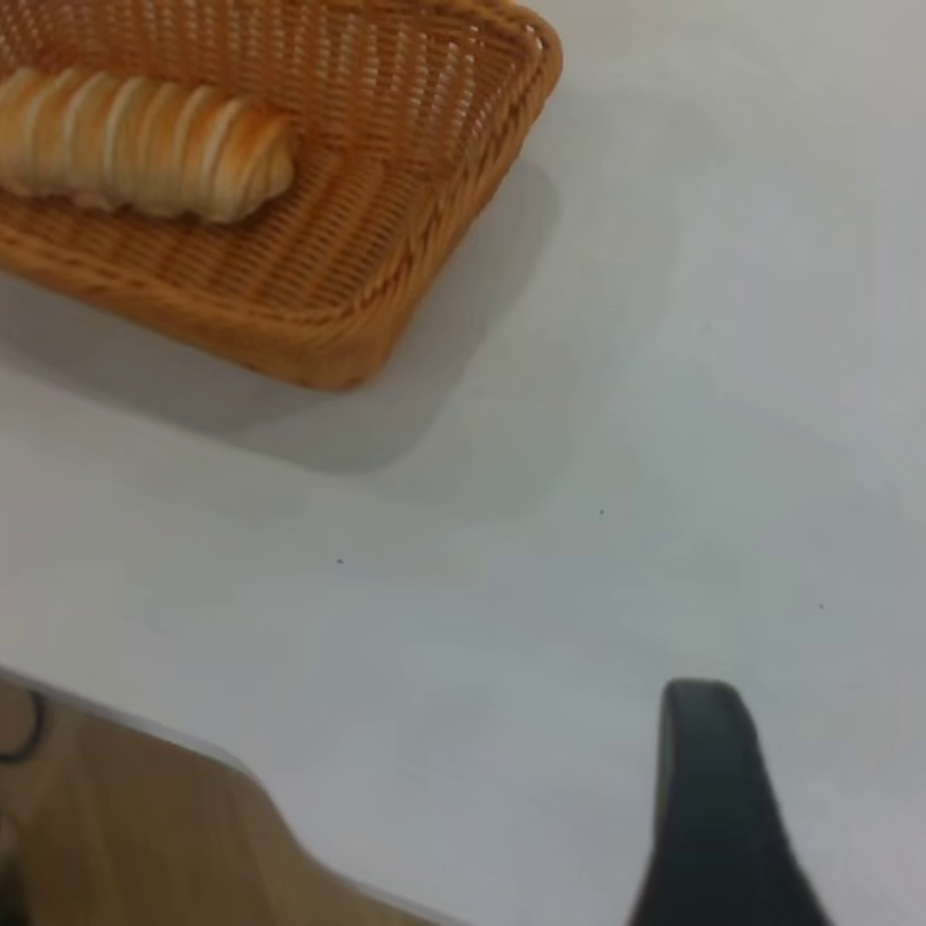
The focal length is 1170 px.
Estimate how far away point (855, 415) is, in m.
0.510
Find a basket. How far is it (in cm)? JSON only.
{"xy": [411, 97], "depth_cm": 54.7}
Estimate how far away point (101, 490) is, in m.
0.488
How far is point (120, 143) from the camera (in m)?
0.513
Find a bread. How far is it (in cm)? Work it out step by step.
Location: (103, 139)
Edges: (118, 207), (136, 78)
Size in pixels = √((136 − 118)² + (207 − 78)²) = 130 px
Physical size ≈ 5.8 cm
Distance from the camera = focal length × physical size ÷ size in pixels = 1170 × 5.8 ÷ 130 = 52.2 cm
